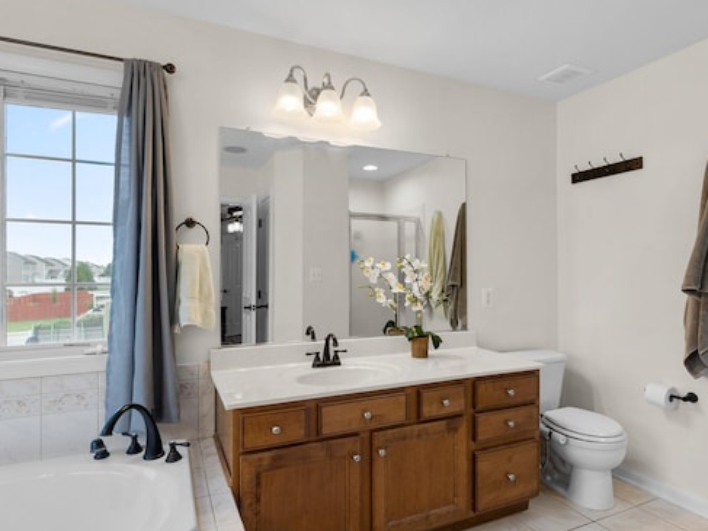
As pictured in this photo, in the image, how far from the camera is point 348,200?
246 centimetres

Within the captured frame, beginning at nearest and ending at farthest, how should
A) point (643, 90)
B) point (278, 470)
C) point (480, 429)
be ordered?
point (278, 470)
point (480, 429)
point (643, 90)

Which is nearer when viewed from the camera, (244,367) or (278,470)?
(278,470)

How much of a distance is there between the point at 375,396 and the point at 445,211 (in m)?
1.31

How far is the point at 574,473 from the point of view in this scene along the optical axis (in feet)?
8.03

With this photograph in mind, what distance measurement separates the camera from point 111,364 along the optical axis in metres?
1.87

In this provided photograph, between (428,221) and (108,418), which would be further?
(428,221)

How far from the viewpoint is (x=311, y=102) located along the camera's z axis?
7.61 feet

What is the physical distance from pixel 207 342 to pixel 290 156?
3.34ft

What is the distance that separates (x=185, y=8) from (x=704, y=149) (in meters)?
2.64

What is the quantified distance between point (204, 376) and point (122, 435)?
40 cm

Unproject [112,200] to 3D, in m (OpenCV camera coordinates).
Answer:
(-1.11, -0.30, 2.08)

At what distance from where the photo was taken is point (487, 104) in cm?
290

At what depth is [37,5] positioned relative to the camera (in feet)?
6.19

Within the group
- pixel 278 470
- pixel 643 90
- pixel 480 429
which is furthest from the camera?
pixel 643 90

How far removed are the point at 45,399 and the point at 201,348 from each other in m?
0.63

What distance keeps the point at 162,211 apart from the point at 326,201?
32.9 inches

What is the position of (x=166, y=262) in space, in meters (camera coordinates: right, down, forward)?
(-0.82, -0.01, 1.97)

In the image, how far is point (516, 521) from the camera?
89.1 inches

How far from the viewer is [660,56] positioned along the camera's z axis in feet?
8.12

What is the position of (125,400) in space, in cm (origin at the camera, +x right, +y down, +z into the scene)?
(-94, 56, 185)

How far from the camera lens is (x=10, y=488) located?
63.2 inches
